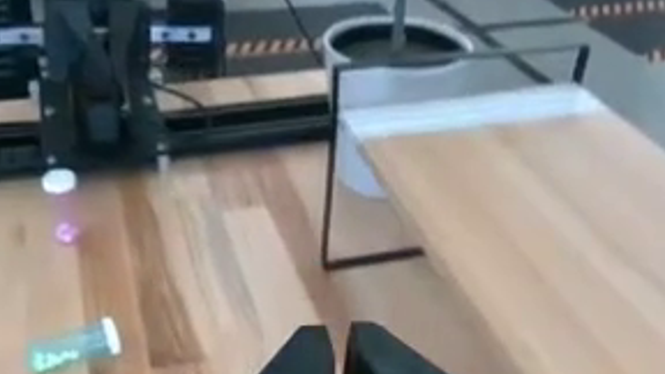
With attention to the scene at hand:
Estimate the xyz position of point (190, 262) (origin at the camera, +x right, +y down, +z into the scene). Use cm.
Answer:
(-12.2, 6.4, 62.7)

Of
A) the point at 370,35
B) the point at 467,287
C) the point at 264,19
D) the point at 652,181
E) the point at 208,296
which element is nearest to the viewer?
the point at 467,287

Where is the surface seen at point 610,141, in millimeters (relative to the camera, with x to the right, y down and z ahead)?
(189, -30, 529)

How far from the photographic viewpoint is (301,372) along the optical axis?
85mm

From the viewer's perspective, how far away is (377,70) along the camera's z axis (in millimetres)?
609

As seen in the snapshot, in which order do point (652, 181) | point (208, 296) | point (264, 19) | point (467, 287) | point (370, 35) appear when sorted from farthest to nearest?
point (264, 19) > point (370, 35) > point (208, 296) > point (652, 181) > point (467, 287)

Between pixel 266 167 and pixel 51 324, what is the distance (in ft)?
0.940

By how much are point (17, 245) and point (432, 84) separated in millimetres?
384

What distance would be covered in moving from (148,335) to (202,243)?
0.122 m

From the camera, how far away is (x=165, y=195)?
710mm

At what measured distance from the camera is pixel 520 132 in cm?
53.5

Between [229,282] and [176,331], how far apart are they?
0.069 metres

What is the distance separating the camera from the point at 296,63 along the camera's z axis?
2967 millimetres

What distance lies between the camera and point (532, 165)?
496mm

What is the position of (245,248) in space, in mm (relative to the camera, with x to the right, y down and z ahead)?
(-77, 54, 647)

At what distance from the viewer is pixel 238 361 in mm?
532

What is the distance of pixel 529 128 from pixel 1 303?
0.423 m

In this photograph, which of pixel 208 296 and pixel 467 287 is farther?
pixel 208 296

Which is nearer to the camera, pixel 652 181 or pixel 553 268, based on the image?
pixel 553 268

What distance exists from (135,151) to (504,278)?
460 millimetres

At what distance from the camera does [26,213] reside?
0.671 m

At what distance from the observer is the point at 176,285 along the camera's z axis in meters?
0.599
